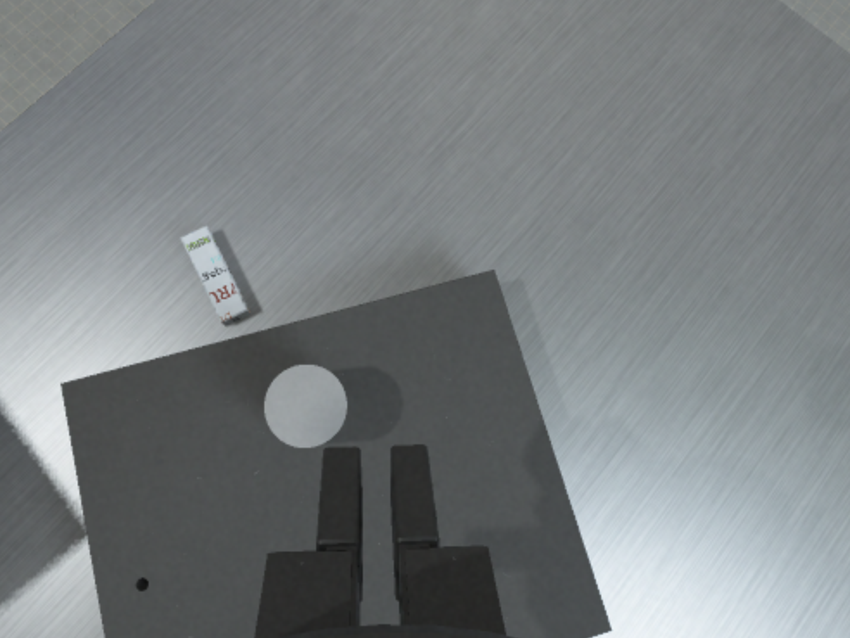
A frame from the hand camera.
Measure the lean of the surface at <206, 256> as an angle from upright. ~89 degrees
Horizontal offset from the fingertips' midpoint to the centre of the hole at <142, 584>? ~11 cm
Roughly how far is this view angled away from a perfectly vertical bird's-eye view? ~13 degrees
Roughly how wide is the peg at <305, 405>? ~3 cm
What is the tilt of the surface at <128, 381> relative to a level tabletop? ~0 degrees
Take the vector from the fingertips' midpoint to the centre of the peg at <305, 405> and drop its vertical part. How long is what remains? ~3 cm
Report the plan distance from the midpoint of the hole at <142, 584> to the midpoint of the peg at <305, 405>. ~10 cm
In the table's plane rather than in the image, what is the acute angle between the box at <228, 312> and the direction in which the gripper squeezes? ~64 degrees
